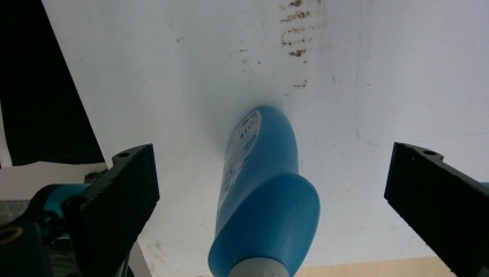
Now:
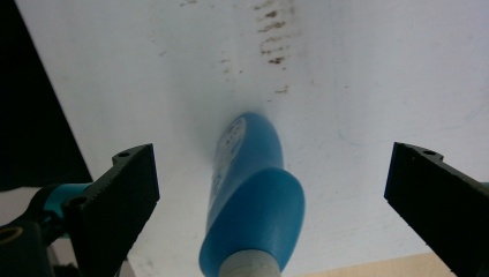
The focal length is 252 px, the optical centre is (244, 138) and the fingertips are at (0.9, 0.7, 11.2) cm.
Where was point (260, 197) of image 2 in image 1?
[274, 204]
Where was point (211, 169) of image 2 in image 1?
[223, 160]
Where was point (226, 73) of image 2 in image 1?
[244, 63]
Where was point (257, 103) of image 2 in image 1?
[274, 96]
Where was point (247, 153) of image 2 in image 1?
[262, 153]
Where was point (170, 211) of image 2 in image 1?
[179, 198]
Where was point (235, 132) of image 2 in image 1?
[250, 126]
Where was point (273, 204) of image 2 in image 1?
[288, 212]
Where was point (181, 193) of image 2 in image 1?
[191, 181]
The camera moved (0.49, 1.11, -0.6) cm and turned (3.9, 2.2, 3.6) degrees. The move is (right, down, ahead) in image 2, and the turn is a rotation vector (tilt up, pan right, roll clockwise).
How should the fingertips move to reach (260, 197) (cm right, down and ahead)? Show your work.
Match in image 1: (274, 204)
Lens distortion: small
Without the rotation = (274, 204) rotated by (-3.9, -2.2, -3.6) degrees = (269, 221)
Shift in y = 221 − 197 = 24 px
Pixels from centre = 221 − 138 = 83 px
Depth = (focal length × move down − pixels from centre × move ahead) ÷ shift = (252 × 1.11 − 83 × (-0.6)) ÷ 24 = (279.72 − (-49.8)) ÷ 24 = 329.52 ÷ 24 = 13.7 cm
Right of the camera = (x − centre x) × depth ÷ focal length = (260 − 244) × 13.7 ÷ 252 = 0.9 cm
Down from the camera = (y − centre y) × depth ÷ focal length = (197 − 138) × 13.7 ÷ 252 = 3.2 cm
From the fingertips = (right, down, depth) − fingertips = (0.9, 3.2, 13.7) − (0.9, 0.7, 11.2) = (0.0, 2.5, 2.5) cm
Between the fingers? no
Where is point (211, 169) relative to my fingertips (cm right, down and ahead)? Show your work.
Match in image 1: (223, 160)
Lens distortion: small
Without the rotation = (223, 160) rotated by (-3.9, -2.2, -3.6) degrees = (215, 179)
Shift in y = 179 − 169 = 10 px
Pixels from centre = 179 − 138 = 41 px
Depth = (focal length × move down − pixels from centre × move ahead) ÷ shift = (252 × 1.11 − 41 × (-0.6)) ÷ 10 = (279.72 − (-24.6)) ÷ 10 = 304.32 ÷ 10 = 30.4 cm
Right of the camera = (x − centre x) × depth ÷ focal length = (211 − 244) × 30.4 ÷ 252 = -4.0 cm
Down from the camera = (y − centre y) × depth ÷ focal length = (169 − 138) × 30.4 ÷ 252 = 3.7 cm
From the fingertips = (right, down, depth) − fingertips = (-4.0, 3.7, 30.4) − (0.9, 0.7, 11.2) = (-4.9, 3.0, 19.2) cm
Between the fingers? no
